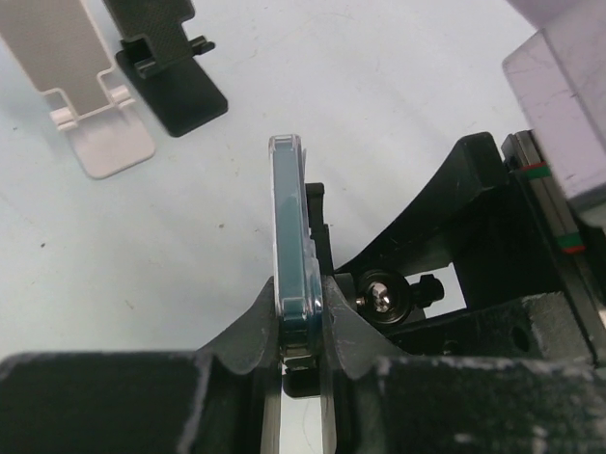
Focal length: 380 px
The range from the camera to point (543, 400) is 3.1 cm.
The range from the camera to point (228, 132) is 39.0 cm.
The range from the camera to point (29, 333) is 30.0 cm.
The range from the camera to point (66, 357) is 3.5 cm.
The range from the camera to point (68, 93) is 31.0 cm.
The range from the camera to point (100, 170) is 34.9 cm.
